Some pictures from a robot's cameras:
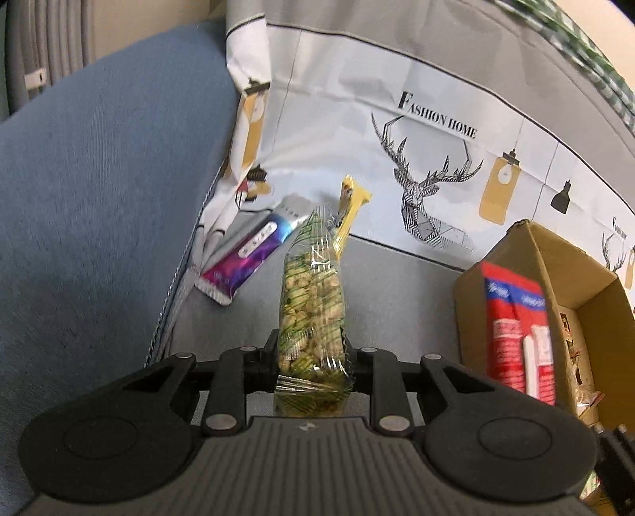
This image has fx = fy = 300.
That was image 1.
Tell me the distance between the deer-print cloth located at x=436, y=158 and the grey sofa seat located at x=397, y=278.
21.5 cm

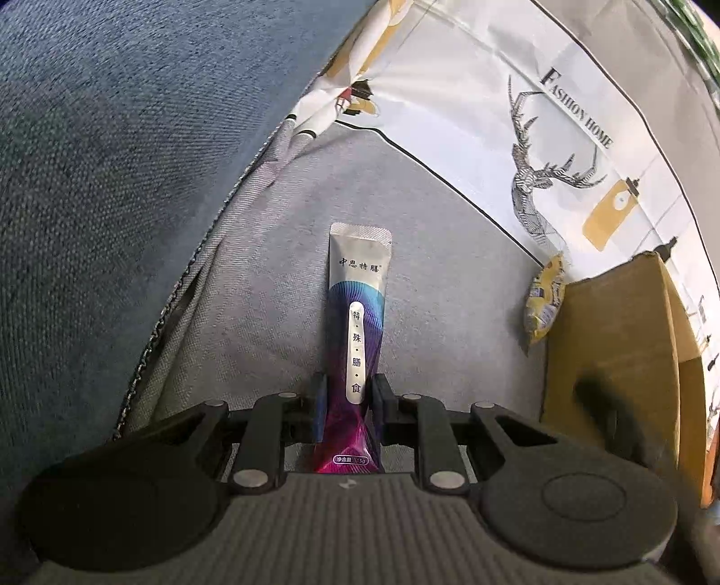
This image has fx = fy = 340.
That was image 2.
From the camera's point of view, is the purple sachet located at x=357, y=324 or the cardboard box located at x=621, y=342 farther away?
the cardboard box

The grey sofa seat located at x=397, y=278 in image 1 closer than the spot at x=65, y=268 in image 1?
no

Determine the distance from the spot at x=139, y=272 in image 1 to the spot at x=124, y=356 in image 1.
4.8 cm

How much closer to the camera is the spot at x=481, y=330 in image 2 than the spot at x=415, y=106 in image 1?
12.2 cm

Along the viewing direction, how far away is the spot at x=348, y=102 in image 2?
26.1 cm

